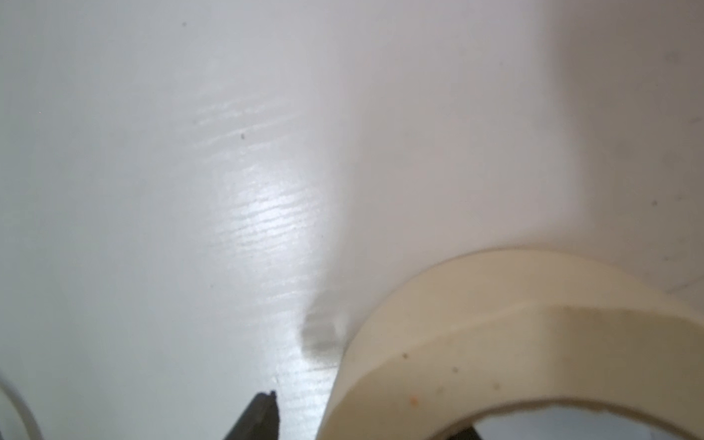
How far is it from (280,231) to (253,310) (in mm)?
28

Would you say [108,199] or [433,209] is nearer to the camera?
[433,209]

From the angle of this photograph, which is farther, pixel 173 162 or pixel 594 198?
pixel 173 162

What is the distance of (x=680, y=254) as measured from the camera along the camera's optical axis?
0.284ft

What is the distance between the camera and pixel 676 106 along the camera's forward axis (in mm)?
82

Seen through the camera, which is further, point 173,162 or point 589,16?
point 173,162

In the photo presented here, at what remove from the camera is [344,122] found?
0.10 meters

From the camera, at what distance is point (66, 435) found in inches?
5.47

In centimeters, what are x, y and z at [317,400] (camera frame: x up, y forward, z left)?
(-5.8, 11.5, 1.2)

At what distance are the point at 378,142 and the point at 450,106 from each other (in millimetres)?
22

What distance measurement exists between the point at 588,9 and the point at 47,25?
161 mm

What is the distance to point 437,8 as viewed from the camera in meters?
0.09

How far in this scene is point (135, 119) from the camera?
0.360ft

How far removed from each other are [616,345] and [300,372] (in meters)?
0.09

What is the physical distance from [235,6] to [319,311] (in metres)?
0.09

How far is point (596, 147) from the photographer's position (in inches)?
3.39

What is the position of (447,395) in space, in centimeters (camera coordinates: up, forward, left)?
(-3.3, 6.6, -1.9)

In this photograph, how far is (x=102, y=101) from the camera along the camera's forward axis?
0.11 m

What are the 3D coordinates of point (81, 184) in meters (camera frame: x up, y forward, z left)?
(0.012, 0.118, 0.095)

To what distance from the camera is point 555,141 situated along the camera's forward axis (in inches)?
3.44

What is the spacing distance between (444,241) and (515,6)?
60 mm
